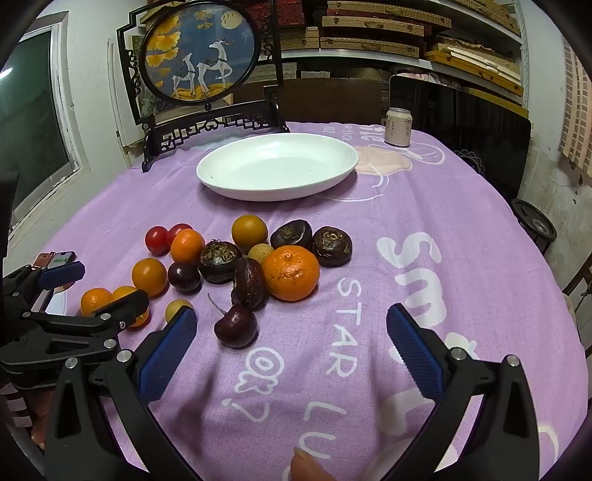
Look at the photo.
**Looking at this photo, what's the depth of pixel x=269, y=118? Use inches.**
Somewhere near 22 in.

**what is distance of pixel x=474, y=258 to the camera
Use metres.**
It's about 0.19 m away.

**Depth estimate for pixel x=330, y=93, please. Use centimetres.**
Its depth is about 99 cm.

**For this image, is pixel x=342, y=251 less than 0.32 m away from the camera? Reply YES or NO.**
YES.

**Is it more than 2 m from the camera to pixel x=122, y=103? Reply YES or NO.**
NO.

